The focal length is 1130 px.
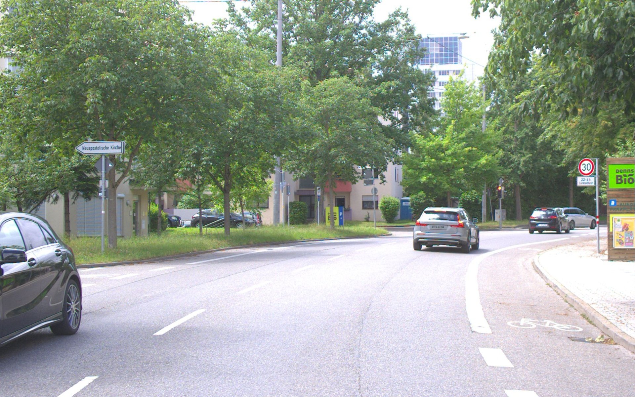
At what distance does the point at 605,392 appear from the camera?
9.92 metres

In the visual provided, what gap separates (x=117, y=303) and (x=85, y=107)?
56.2ft

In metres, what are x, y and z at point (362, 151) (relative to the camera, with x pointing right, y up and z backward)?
(2.40, 2.20, -57.67)

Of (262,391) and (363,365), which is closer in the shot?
(262,391)

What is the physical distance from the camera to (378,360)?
11361 mm

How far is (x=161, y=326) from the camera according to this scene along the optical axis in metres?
14.2

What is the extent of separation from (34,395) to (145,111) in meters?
27.0

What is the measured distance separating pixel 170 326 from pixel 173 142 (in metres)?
22.3

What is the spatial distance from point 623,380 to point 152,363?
176 inches

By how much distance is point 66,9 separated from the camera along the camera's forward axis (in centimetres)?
3166

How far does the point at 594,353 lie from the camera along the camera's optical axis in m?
13.0

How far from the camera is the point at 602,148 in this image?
3838 cm

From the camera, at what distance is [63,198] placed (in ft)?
162

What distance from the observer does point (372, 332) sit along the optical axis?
14000mm

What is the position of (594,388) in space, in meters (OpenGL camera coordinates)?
(2.47, -1.71, -10.03)

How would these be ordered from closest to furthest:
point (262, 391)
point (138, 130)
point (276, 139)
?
point (262, 391) < point (138, 130) < point (276, 139)

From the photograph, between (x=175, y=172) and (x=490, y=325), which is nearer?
(x=490, y=325)

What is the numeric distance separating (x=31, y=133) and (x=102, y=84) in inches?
250

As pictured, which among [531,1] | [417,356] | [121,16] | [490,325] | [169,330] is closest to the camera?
[417,356]

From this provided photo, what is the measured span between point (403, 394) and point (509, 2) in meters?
12.1

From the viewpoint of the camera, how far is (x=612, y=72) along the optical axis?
54.1 ft

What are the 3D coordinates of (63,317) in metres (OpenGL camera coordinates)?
(-2.70, -1.31, -12.18)

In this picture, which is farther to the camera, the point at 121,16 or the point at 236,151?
the point at 236,151
